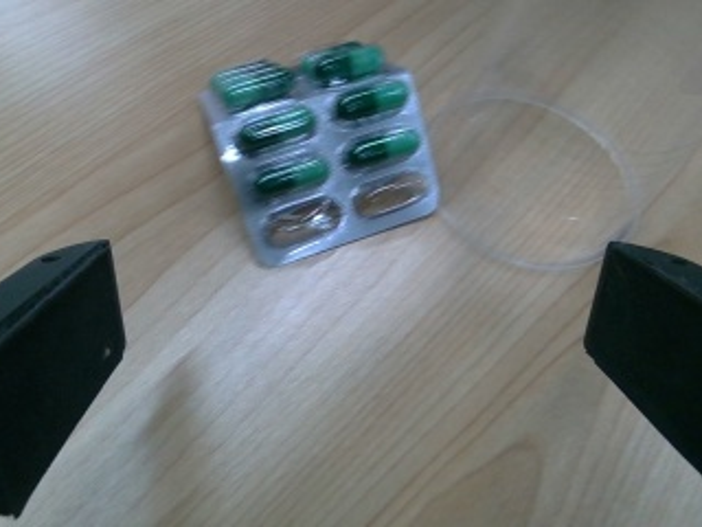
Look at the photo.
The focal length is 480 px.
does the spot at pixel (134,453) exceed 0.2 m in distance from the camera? nope
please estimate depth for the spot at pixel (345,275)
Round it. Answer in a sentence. In this image, the depth of the spot at pixel (345,275) is roughly 0.13 m.
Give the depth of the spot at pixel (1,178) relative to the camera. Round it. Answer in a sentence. The spot at pixel (1,178) is at a depth of 0.14 m.
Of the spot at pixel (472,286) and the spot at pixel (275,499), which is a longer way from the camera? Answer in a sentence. Of the two, the spot at pixel (472,286) and the spot at pixel (275,499), the farther is the spot at pixel (472,286).
